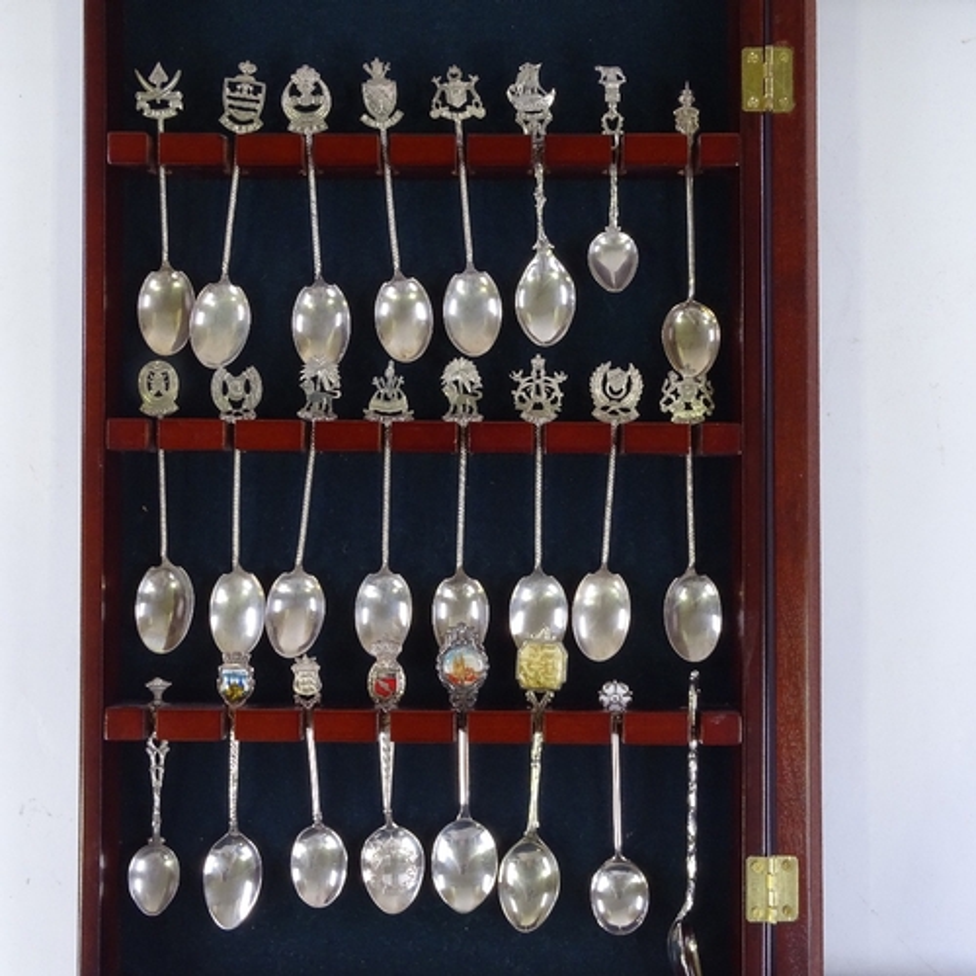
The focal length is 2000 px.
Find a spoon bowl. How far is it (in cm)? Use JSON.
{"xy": [545, 297], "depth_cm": 77.4}
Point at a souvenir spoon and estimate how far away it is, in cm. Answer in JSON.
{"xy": [225, 295], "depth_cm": 77.6}
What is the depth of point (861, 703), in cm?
83.2
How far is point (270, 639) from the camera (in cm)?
78.1
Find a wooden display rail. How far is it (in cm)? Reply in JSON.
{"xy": [422, 436], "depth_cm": 76.0}
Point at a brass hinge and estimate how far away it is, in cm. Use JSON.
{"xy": [768, 79], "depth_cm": 76.2}
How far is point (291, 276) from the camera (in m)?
0.793
